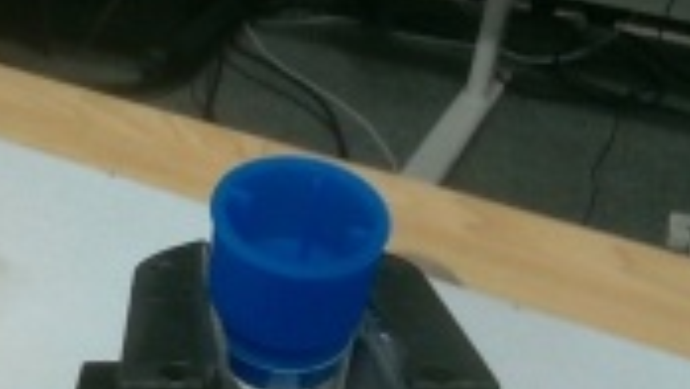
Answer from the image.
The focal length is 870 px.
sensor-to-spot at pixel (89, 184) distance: 41.1 centimetres.
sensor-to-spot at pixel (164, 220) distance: 39.7 centimetres.
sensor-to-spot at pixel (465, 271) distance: 42.1 centimetres.
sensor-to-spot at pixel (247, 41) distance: 199.2 centimetres.
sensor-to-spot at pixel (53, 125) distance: 49.0 centimetres.
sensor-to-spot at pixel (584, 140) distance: 175.0 centimetres.
